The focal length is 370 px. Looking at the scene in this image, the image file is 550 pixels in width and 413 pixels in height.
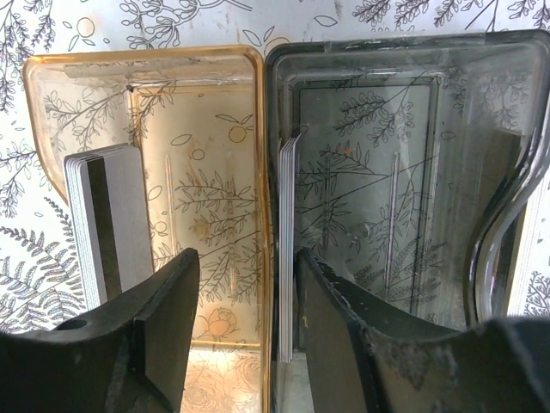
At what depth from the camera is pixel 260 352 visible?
0.696ft

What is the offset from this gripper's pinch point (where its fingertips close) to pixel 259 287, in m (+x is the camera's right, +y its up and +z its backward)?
(0.003, -0.024, -0.053)

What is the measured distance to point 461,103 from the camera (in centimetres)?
17.1

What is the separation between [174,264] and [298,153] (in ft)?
0.288

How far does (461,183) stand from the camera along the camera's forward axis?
0.593ft

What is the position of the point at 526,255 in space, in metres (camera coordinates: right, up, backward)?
(0.122, -0.024, -0.189)

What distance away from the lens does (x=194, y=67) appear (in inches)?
6.58

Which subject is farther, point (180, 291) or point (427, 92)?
point (427, 92)

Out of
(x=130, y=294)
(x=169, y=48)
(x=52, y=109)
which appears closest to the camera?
(x=130, y=294)

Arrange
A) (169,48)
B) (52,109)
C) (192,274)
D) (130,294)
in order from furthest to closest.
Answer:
(52,109) → (169,48) → (192,274) → (130,294)

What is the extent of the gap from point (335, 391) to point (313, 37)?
145 mm

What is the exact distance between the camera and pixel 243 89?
175 millimetres

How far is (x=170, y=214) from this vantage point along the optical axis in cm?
19.4

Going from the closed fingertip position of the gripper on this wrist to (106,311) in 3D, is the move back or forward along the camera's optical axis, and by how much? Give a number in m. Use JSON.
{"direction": "back", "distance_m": 0.067}

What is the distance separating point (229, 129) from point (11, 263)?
0.155m

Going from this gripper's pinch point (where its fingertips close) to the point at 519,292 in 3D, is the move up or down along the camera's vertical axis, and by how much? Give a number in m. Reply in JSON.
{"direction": "down", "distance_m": 0.023}

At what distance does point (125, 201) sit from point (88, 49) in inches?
3.04

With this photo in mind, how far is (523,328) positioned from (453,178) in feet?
0.527

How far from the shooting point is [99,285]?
149mm

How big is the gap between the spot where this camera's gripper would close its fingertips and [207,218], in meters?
0.053

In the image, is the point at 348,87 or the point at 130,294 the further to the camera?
the point at 348,87

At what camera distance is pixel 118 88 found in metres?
0.179

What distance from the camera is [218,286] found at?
0.667ft

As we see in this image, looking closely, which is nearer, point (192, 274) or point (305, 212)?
point (192, 274)

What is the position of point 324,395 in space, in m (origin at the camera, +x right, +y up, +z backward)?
(0.012, -0.047, -0.093)

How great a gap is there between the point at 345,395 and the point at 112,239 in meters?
0.123

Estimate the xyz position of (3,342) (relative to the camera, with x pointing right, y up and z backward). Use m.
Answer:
(-0.027, -0.014, -0.035)
